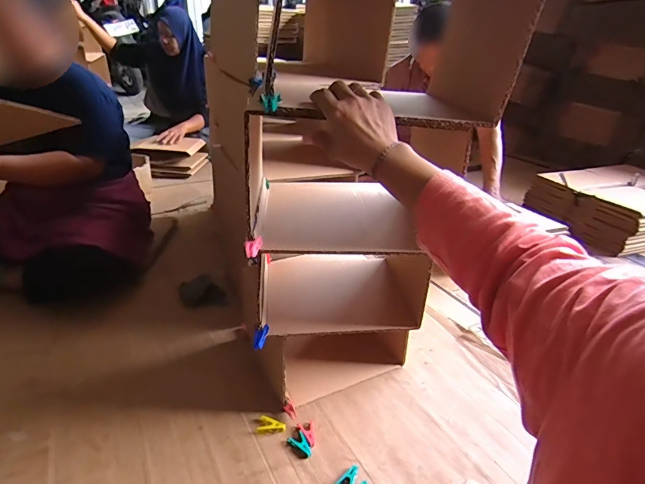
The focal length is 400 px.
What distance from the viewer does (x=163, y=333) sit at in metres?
0.960

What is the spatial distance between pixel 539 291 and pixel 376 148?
0.762 ft

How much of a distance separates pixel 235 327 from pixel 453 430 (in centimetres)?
55.4

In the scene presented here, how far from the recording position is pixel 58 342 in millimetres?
925

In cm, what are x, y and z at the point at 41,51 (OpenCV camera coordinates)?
(-71.1, -48.1, 102.4)

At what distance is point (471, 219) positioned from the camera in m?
0.390

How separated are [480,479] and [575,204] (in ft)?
3.727

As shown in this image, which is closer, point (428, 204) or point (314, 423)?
point (428, 204)

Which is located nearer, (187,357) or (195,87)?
(187,357)

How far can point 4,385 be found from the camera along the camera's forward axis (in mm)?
826

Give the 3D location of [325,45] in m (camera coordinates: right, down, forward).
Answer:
(0.008, -0.537, 1.103)

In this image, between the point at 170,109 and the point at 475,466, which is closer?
the point at 475,466

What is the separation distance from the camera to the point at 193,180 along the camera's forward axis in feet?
6.078

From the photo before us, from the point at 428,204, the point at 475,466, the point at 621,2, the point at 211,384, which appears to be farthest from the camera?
the point at 621,2

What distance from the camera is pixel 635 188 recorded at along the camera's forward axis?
1454mm

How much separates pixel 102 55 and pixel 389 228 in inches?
86.39

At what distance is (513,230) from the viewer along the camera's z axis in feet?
1.219

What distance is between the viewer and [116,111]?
1.126 m

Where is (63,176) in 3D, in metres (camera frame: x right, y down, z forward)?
(-0.661, -0.168, 1.035)

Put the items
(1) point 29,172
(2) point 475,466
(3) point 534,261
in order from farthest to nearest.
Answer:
(1) point 29,172, (2) point 475,466, (3) point 534,261

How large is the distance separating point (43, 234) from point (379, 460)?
950mm

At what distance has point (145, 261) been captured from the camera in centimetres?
118.0

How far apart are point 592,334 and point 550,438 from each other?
2.82 inches
